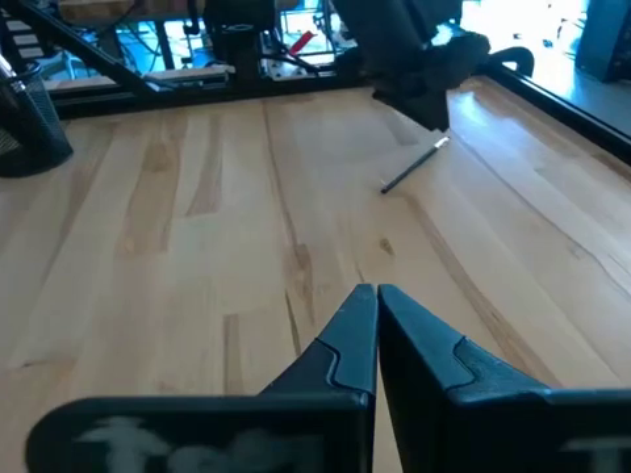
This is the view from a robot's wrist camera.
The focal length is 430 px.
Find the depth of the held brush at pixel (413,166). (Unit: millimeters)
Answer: 442 millimeters
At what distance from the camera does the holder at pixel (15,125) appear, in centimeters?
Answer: 45.2 centimeters
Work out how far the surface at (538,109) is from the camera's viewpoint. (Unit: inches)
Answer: 21.2 inches
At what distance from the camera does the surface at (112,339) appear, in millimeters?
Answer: 287 millimeters
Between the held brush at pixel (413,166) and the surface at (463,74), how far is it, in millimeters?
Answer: 109 millimeters
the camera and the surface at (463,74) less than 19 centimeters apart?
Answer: No
